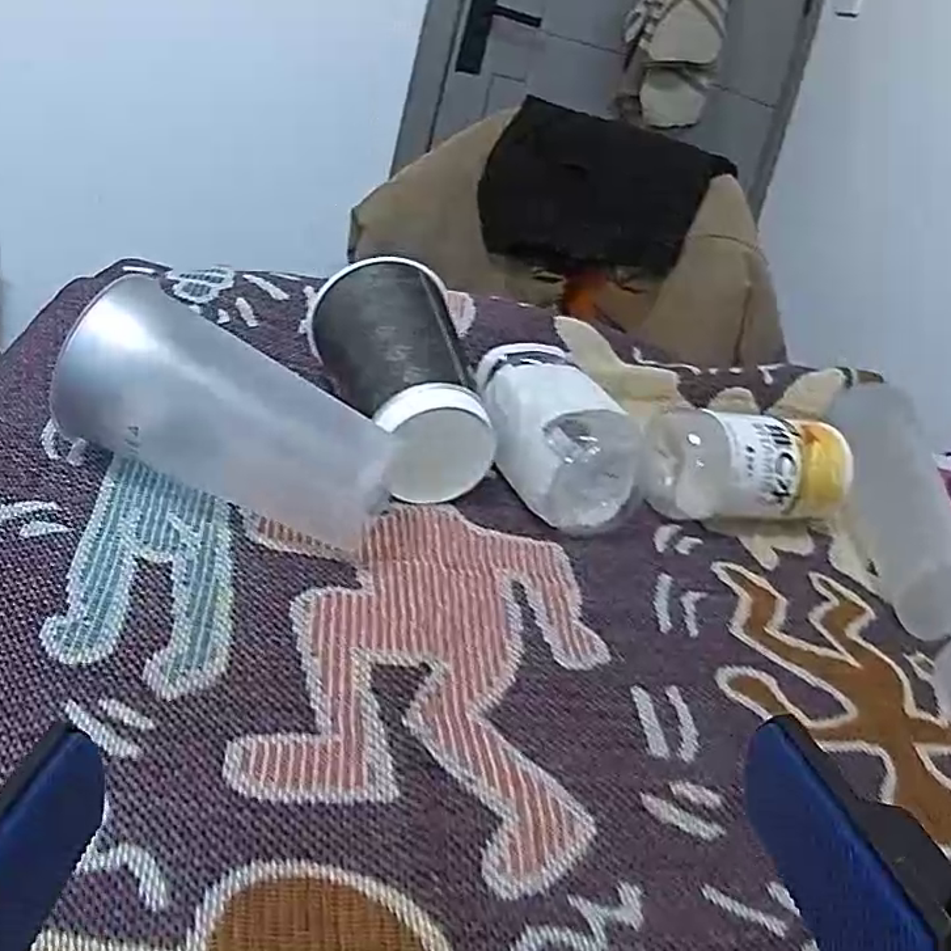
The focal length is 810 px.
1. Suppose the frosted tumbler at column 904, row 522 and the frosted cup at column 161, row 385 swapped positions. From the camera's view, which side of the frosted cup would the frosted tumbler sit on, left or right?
Left.
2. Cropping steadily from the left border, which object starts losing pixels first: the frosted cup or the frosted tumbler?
The frosted cup.
